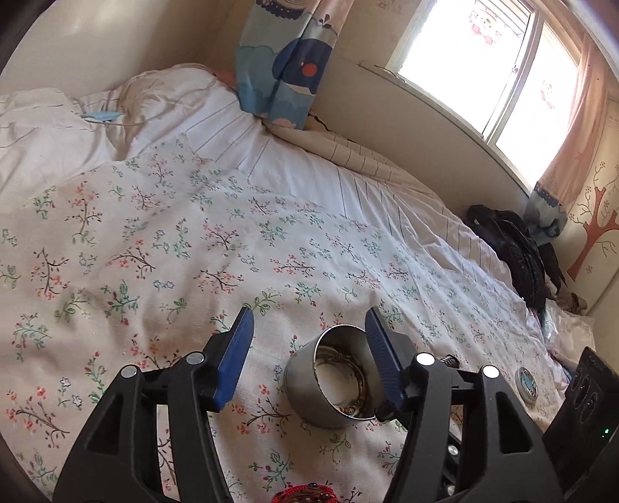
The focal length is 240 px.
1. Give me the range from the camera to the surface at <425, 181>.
~98.2 centimeters
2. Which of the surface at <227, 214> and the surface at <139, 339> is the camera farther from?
the surface at <227, 214>
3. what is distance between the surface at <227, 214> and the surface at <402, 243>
~42.1 centimeters
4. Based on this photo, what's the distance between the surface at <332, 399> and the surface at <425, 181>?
~105.0 centimeters
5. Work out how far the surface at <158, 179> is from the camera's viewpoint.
~34.7 centimeters
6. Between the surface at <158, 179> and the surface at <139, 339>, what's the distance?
~29.2 centimeters
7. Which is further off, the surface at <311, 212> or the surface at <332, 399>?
the surface at <311, 212>
